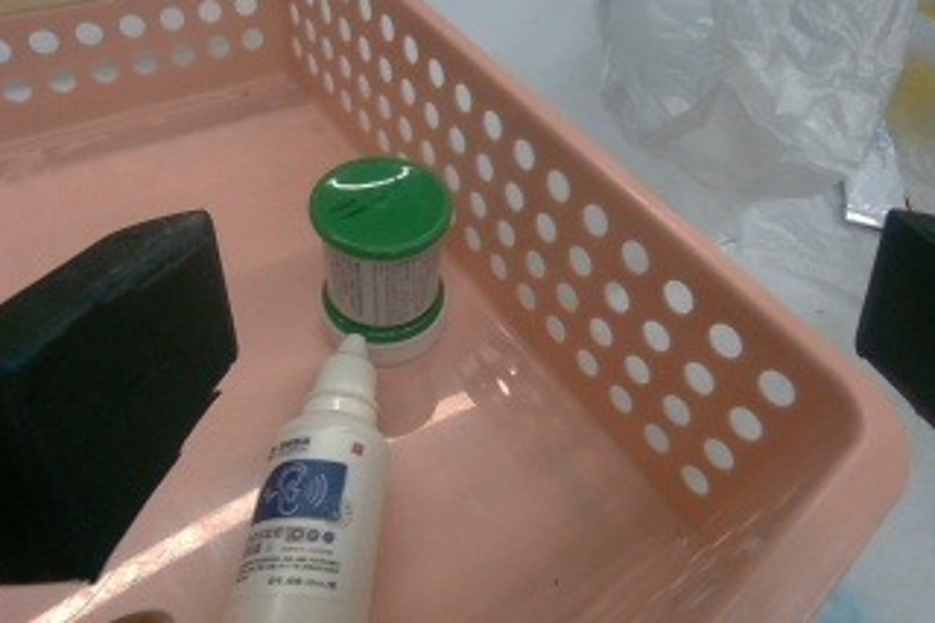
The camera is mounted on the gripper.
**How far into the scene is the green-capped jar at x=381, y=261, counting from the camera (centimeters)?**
16.8

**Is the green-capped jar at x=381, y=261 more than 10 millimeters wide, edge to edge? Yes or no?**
Yes

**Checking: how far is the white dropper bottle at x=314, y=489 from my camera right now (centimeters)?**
14.8

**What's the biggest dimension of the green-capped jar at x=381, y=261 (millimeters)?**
56

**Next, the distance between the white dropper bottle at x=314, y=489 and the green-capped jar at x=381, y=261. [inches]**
2.3

